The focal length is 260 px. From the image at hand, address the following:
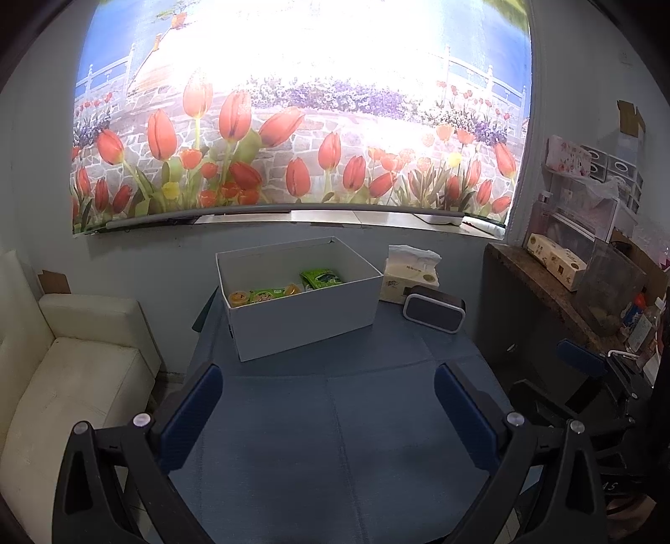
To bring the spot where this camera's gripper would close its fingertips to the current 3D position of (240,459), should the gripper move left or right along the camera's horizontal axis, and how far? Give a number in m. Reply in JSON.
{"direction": "left", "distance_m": 0.122}

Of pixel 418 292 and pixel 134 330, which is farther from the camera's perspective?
pixel 134 330

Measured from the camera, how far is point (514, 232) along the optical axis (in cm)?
76.0

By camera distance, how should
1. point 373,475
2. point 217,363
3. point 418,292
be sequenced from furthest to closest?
point 418,292 → point 217,363 → point 373,475

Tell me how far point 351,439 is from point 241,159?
0.620 m

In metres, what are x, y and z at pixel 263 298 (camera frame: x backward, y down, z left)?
(-0.530, 0.021, 0.142)

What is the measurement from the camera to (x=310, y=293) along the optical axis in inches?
16.51

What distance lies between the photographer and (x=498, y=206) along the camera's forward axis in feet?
2.412

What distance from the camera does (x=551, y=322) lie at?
102.4 cm

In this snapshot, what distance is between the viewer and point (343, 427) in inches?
13.37

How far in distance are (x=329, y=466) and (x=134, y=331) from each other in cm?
80.7

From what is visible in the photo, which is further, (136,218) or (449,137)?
(449,137)

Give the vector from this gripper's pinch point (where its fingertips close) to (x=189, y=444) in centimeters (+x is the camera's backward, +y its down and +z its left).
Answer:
(5.9, 2.2, 5.2)

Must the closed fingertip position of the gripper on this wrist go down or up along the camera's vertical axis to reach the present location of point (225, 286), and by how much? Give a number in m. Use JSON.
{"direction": "up", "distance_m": 0.040}

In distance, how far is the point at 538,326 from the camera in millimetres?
1120

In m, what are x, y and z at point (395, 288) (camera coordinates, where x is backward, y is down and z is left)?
(-0.590, -0.002, -0.152)

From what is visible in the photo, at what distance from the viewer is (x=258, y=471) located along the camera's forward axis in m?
0.266

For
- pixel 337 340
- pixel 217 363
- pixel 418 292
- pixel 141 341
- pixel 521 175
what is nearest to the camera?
pixel 217 363

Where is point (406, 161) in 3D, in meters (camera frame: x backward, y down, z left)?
(-0.618, -0.346, -0.206)

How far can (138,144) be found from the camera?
0.436 metres

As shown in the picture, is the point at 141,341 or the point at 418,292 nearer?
the point at 418,292

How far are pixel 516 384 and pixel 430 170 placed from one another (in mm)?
683

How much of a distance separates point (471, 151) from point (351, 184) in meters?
0.404

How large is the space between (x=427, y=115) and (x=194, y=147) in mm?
604

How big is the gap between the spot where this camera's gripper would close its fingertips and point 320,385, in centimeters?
30.0

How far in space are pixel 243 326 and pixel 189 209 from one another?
1.276ft

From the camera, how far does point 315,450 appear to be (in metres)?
0.305
